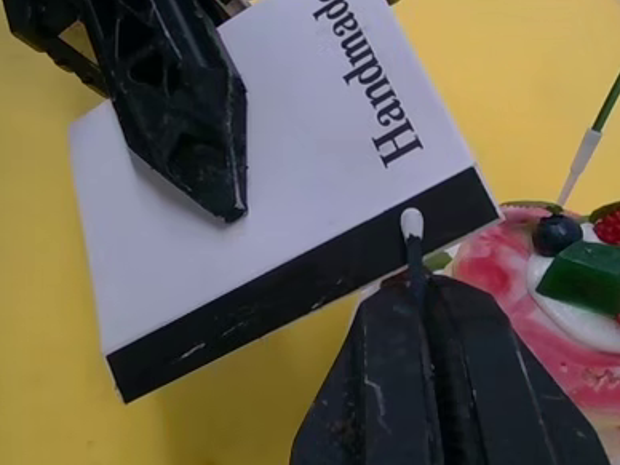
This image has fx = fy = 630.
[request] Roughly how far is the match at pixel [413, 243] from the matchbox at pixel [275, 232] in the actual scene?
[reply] My estimate is 2.9 cm.
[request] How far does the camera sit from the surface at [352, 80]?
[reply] Roughly 12.8 cm.
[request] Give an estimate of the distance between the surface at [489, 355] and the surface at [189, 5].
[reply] roughly 10.5 cm
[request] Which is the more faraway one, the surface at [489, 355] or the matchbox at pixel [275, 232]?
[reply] That would be the matchbox at pixel [275, 232].
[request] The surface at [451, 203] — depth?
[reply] Roughly 11.1 cm from the viewpoint.
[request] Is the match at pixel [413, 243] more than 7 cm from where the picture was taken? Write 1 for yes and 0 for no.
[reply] 1
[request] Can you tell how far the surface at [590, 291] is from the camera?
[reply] 16.6 cm or so.
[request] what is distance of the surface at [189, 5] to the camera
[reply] It's 14.0 cm away.
